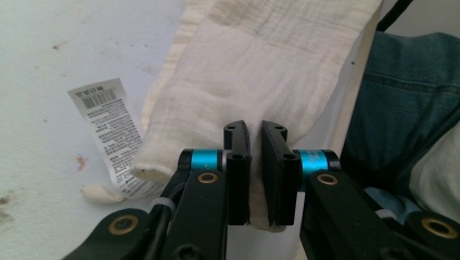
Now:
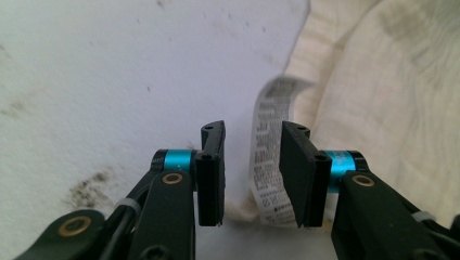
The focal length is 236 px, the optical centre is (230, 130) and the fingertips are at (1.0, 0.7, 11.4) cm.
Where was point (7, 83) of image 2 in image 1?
out of view
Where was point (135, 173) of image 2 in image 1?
[33, 191]
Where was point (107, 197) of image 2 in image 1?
[9, 215]
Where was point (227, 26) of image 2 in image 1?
[113, 52]
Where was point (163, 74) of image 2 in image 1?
[58, 105]
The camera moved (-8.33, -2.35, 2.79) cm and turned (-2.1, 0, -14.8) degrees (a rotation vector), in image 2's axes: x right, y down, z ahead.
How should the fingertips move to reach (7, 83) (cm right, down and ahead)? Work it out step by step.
Match in image 1: out of view, so can't triangulate
Estimated depth ≈ 14.4 cm
Right of the camera = (x - centre x) * depth / focal length = (7 - 230) * 14.4 / 236 = -13.6 cm
Down from the camera = (y - centre y) * depth / focal length = (83 - 130) * 14.4 / 236 = -2.9 cm
From the fingertips = (right, down, depth) - fingertips = (-13.6, -2.9, 14.4) - (1.0, 0.7, 11.4) = (-14.6, -3.6, 3.0) cm
Would the fingertips close on that exact spot? no
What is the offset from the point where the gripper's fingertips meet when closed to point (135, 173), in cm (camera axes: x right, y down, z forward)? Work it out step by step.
Match in image 1: (33, 191)
Lens distortion: small
Corrected for the turn = (33, 191) rotated by (2.1, 0, 14.8) degrees = (26, 130)
Shift in x = 26 - 135 = -109 px
Pixels from centre = 26 - 230 = -204 px
Depth = (focal length * move right - pixels from centre * move ahead) / shift = (236 * (-8.33) - (-204) * 2.79) / (-109) = (-1965.88 - (-569.16)) / (-109) = -1396.72 / (-109) = 12.8 cm
Right of the camera = (x - centre x) * depth / focal length = (135 - 230) * 12.8 / 236 = -5.2 cm
Down from the camera = (y - centre y) * depth / focal length = (173 - 130) * 12.8 / 236 = 2.3 cm
From the fingertips = (right, down, depth) - fingertips = (-5.2, 2.3, 12.8) - (1.0, 0.7, 11.4) = (-6.2, 1.6, 1.4) cm
Would the fingertips close on that exact spot? no
